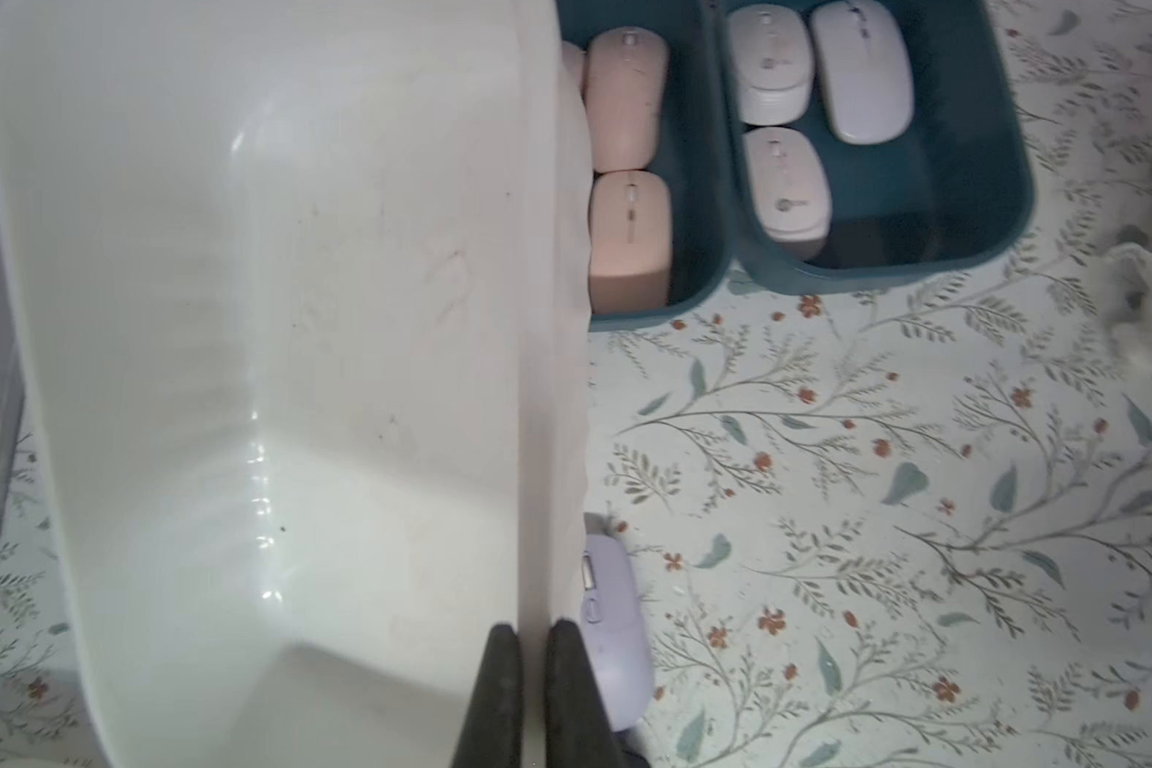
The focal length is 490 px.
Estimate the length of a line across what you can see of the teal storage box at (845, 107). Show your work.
Real span ~ 18.0 cm
Edges: (726, 118), (1010, 93)
Apparent span = sqrt((1010 - 726)**2 + (118 - 93)**2) = 285 px
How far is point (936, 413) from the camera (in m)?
0.326
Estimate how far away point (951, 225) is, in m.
0.347
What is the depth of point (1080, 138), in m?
0.352
